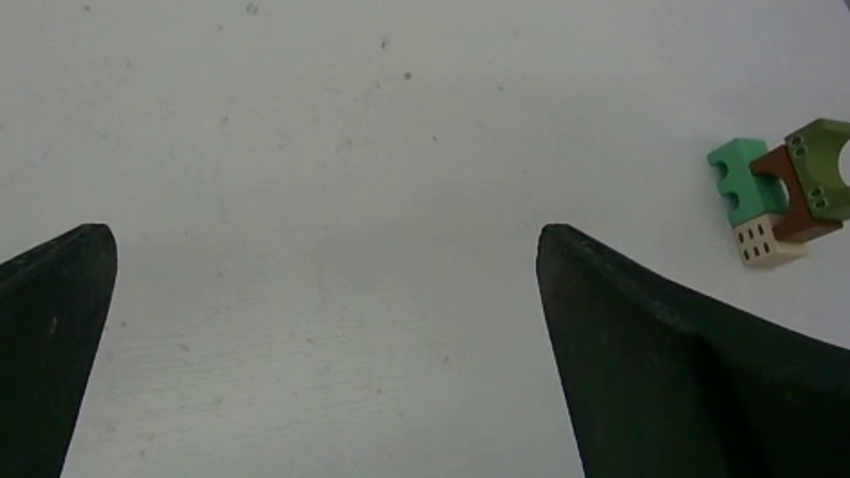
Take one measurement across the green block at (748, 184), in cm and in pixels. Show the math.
Physical size ~ 5.9 cm
Edge pixels: (733, 139), (759, 214)
Apparent size = sqrt((759 - 733)**2 + (214 - 139)**2) = 79 px
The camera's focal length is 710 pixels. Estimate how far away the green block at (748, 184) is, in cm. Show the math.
Distance from the camera = focal length * physical size / apparent size = 710 * 5.9 / 79 = 53.0 cm
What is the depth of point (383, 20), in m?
0.481
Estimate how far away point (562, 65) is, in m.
0.527
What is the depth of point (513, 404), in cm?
39.0
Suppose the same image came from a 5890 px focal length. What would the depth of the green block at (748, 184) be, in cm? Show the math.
Distance from the camera = focal length * physical size / apparent size = 5890 * 5.9 / 79 = 439.9 cm
